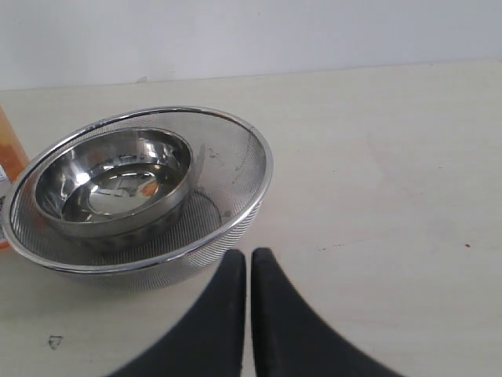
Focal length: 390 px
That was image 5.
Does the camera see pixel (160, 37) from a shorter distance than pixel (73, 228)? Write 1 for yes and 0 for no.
0

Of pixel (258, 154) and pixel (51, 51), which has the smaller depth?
pixel (258, 154)

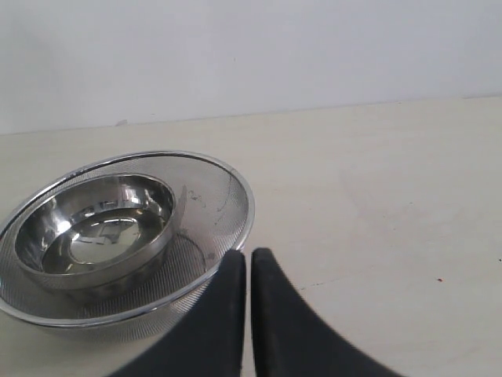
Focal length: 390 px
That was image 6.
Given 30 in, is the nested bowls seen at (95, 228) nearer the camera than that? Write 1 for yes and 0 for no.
1

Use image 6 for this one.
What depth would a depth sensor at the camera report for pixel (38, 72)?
25.2 in

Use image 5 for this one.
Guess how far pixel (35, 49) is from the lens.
25.3 in

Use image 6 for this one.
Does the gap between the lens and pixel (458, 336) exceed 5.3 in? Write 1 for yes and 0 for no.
1

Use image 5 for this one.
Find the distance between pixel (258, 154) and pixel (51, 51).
20.2 in

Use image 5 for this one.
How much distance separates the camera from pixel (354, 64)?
25.2 in

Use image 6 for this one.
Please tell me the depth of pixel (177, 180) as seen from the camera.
16.6 in

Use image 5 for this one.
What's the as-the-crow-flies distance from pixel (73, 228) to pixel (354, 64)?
20.6 in

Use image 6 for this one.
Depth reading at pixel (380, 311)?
12.8 in

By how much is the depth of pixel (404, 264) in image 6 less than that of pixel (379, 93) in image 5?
7.7 in

